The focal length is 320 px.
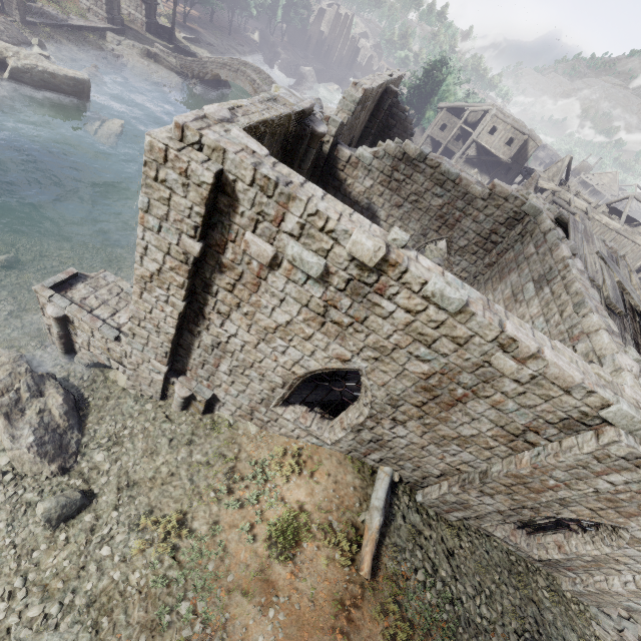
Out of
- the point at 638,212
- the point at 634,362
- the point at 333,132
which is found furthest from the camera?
the point at 638,212

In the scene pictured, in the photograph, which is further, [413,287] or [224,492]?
[224,492]

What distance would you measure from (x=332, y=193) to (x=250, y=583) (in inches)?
561

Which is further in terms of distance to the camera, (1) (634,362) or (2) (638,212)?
(2) (638,212)

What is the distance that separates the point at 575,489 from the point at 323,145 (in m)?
13.9

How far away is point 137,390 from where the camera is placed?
10812 mm

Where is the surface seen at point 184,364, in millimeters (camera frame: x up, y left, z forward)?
(-1287, 4009, 9469)

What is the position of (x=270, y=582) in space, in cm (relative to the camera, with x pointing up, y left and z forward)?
(-584, 110, 714)

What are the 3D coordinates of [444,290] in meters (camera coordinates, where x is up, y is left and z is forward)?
(0.50, -2.07, 5.37)

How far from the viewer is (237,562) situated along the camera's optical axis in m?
7.47

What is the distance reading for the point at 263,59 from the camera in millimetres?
63844

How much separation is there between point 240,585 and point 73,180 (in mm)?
23497

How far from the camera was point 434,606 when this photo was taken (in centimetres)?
761

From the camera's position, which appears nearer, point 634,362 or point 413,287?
point 413,287

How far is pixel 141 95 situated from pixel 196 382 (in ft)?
115

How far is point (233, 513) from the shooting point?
8.30m

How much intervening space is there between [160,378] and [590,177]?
98.6 m

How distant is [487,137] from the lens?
37.0m

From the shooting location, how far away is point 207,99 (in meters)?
37.2

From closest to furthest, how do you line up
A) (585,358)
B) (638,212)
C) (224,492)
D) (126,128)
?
1. (585,358)
2. (224,492)
3. (126,128)
4. (638,212)

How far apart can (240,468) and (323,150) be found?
12.5 metres

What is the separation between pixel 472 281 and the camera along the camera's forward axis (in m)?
15.0

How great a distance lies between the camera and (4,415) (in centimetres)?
863
